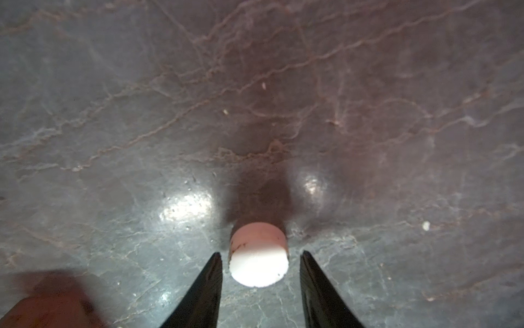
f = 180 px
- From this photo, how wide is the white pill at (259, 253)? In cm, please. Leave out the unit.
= 2.9
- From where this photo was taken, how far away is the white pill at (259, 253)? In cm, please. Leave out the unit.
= 9.1
